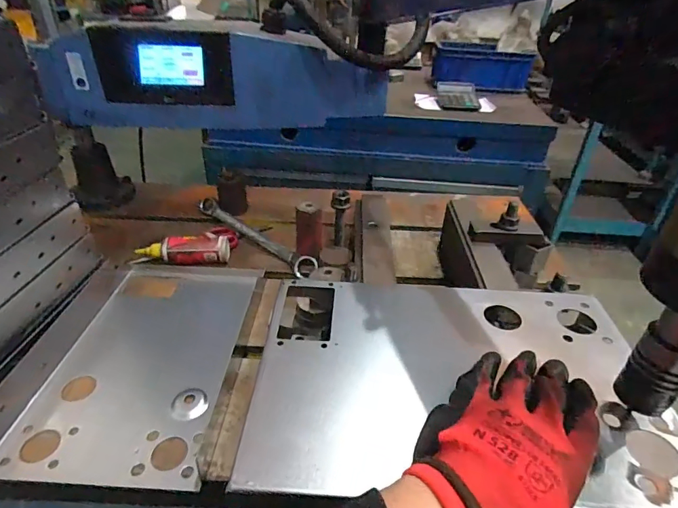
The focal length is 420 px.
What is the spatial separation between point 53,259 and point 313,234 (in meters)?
0.32

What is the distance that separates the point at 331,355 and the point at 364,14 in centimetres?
52.2

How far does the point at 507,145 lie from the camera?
119.3cm

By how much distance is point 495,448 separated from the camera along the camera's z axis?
0.23 m

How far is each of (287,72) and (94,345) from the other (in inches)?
18.69

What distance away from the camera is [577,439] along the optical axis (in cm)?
24.9

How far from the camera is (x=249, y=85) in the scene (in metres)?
0.65

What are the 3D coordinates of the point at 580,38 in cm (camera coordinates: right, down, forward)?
(15.7, -14.1, 27.3)

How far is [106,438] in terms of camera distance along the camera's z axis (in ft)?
1.30

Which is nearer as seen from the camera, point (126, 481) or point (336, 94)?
point (126, 481)

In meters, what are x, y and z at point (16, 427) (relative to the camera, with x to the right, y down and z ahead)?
(-0.314, 0.169, 0.407)

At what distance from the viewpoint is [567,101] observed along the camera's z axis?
0.971ft

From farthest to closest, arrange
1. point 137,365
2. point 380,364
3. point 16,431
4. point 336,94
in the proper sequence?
point 336,94 → point 137,365 → point 16,431 → point 380,364

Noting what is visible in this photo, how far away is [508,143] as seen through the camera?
46.84 inches

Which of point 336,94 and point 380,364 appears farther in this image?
point 336,94

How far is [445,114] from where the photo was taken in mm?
1222

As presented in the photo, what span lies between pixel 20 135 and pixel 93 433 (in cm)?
30.3

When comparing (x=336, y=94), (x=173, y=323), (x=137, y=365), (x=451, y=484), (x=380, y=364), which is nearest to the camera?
(x=451, y=484)

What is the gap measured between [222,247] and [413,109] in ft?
2.70

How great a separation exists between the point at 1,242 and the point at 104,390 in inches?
7.11

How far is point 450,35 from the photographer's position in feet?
7.01

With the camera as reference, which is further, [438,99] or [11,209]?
[438,99]

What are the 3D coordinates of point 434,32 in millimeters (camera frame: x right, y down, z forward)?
(507, -1178, 2224)
